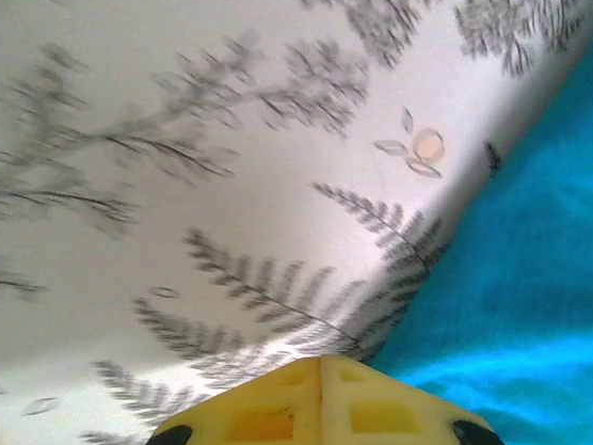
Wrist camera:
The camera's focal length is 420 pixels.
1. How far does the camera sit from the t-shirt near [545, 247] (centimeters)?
9.6 cm.
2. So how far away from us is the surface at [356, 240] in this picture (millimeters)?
99 mm.
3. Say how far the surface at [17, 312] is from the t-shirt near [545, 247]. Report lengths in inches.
4.6 in.
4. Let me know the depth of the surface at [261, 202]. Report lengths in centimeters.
9.0 cm.
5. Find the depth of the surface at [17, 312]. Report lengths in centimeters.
8.7 cm.
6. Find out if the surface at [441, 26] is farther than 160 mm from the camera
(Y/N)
N.
